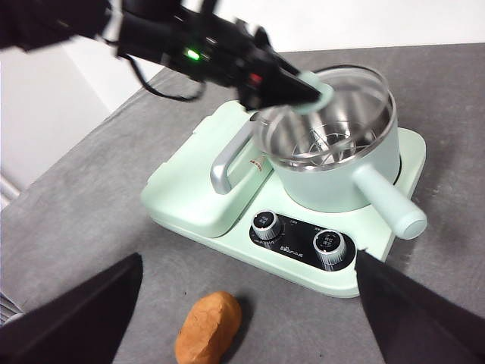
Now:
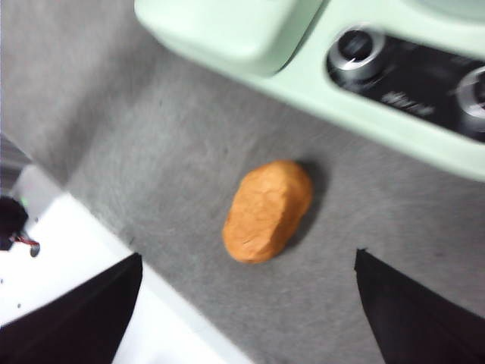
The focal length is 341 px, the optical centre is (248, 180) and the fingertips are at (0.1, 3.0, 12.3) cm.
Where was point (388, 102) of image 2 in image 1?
[282, 251]
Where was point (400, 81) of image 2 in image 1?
[288, 239]
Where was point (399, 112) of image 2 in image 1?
[288, 256]
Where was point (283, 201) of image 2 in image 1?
[219, 316]
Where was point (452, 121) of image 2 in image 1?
[314, 260]
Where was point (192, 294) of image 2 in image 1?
out of view
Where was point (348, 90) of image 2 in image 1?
[262, 245]
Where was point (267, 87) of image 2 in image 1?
[217, 244]
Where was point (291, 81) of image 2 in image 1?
[230, 241]
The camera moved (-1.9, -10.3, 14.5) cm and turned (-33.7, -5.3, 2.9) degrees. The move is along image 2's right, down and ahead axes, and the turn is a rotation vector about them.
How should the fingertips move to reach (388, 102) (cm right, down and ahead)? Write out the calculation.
In image 1: (282, 251)
Lens distortion: small
Corrected for the turn = (282, 251) rotated by (33.7, 5.3, -2.9) degrees = (316, 39)
Parallax in x = 316 - 388 = -72 px
Pixels from centre = 316 - 248 = 68 px
Depth = (focal length * move right - pixels from centre * move ahead) / parallax = (341 * (-1.9) - 68 * 14.5) / (-72) = (-647.9 - 986) / (-72) = -1633.9 / (-72) = 22.7 cm
Right of the camera = (x - centre x) * depth / focal length = (388 - 248) * 22.7 / 341 = 9.3 cm
Down from the camera = (y - centre y) * depth / focal length = (102 - 180) * 22.7 / 341 = -5.2 cm
Offset = (right, down, depth) - fingertips = (9.3, -5.2, 22.7) - (0.1, 3.0, 12.3) = (9.2, -8.2, 10.4) cm
Would closing now pinch that exact spot? no
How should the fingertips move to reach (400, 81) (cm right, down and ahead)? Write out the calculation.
In image 1: (288, 239)
Lens distortion: small
Corrected for the turn = (288, 239) rotated by (33.7, 5.3, -2.9) degrees = (324, 25)
Parallax in x = 324 - 400 = -76 px
Pixels from centre = 324 - 248 = 76 px
Depth = (focal length * move right - pixels from centre * move ahead) / parallax = (341 * (-1.9) - 76 * 14.5) / (-76) = (-647.9 - 1102) / (-76) = -1749.9 / (-76) = 23.0 cm
Right of the camera = (x - centre x) * depth / focal length = (400 - 248) * 23.0 / 341 = 10.3 cm
Down from the camera = (y - centre y) * depth / focal length = (81 - 180) * 23.0 / 341 = -6.7 cm
Offset = (right, down, depth) - fingertips = (10.3, -6.7, 23.0) - (0.1, 3.0, 12.3) = (10.2, -9.7, 10.7) cm
Would closing now pinch that exact spot? no
